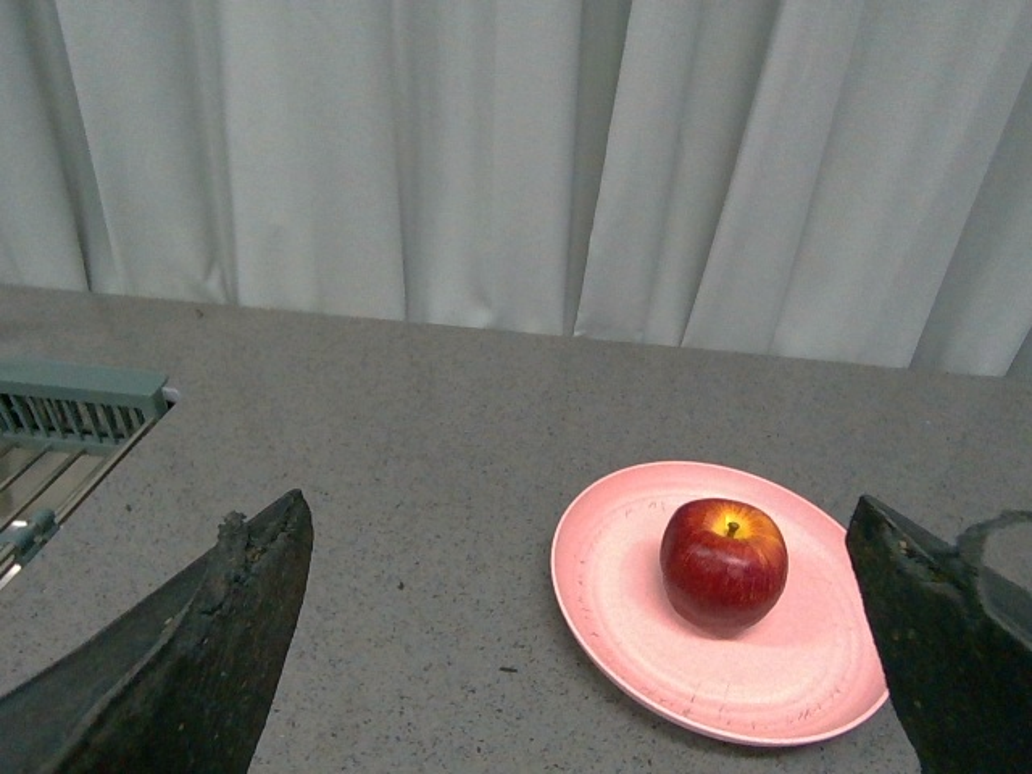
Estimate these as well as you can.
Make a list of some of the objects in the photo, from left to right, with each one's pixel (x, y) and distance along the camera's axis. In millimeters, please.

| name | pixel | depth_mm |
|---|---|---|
| green dish rack | [63, 426] | 661 |
| red apple | [724, 563] | 383 |
| pink plate | [810, 671] | 400 |
| white curtain | [834, 179] | 650 |

